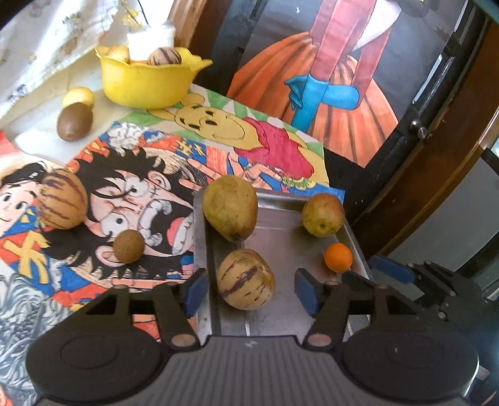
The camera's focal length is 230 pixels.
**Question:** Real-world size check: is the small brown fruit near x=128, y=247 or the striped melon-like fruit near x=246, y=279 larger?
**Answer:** the striped melon-like fruit

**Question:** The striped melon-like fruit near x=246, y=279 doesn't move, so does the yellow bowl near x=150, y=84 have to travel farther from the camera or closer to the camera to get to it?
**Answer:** closer

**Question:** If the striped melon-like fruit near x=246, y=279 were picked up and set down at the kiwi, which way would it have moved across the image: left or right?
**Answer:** left

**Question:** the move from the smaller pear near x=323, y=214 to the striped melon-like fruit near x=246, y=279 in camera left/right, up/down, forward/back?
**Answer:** left 0.084 meters / down 0.049 meters / back 0.087 meters

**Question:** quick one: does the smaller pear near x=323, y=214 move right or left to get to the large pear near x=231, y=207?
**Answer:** left

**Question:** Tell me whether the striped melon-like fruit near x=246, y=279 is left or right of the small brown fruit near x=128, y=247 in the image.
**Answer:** right

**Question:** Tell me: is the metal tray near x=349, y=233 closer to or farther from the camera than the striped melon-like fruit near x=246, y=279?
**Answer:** farther

